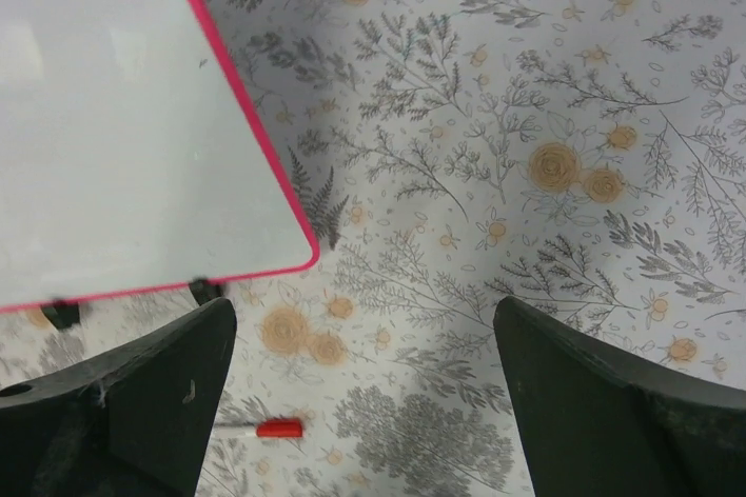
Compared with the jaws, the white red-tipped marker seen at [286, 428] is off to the left.
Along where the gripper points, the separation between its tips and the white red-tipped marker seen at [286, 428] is 5.5 cm.
